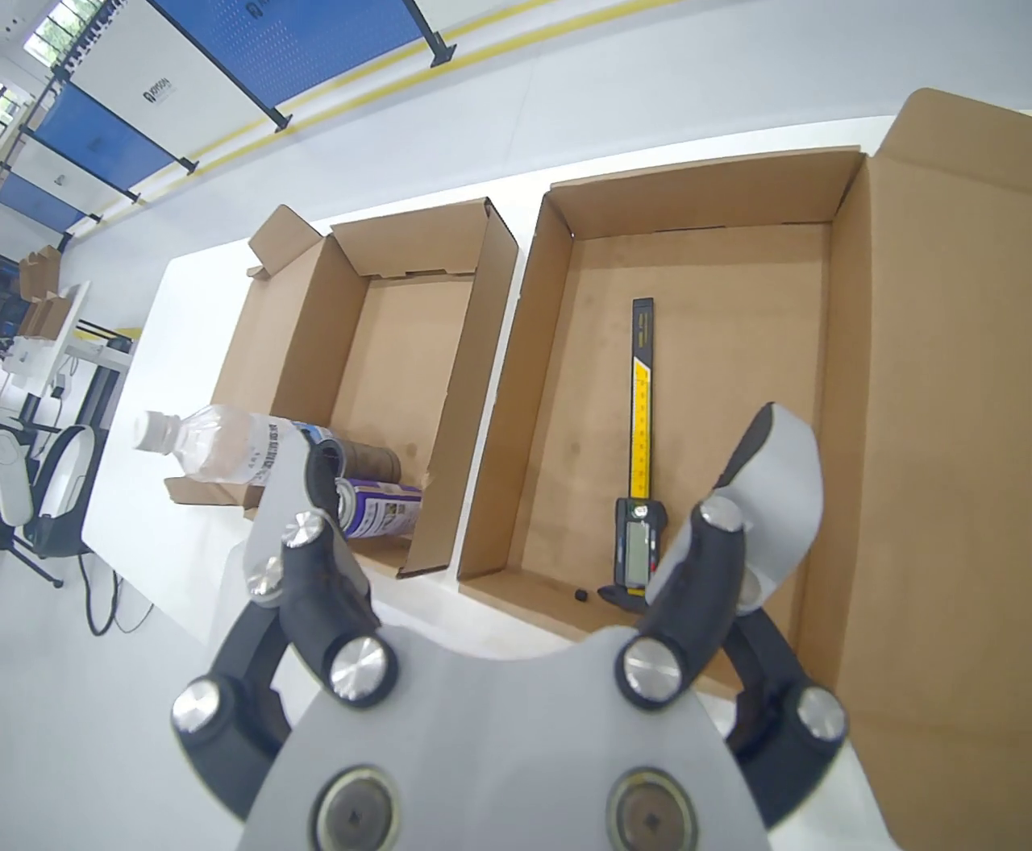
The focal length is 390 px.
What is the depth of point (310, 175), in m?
2.228
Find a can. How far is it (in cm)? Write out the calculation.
Position in the image: (371, 509)
Edge pixels: (378, 482), (378, 535)
Size in the image = 535 − 482 = 53 px
Physical size ≈ 4.2 cm
Depth = focal length × physical size ÷ size in the image = 390 × 4.2 ÷ 53 = 30.9 cm
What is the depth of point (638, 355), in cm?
30.3
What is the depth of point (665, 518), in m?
0.268
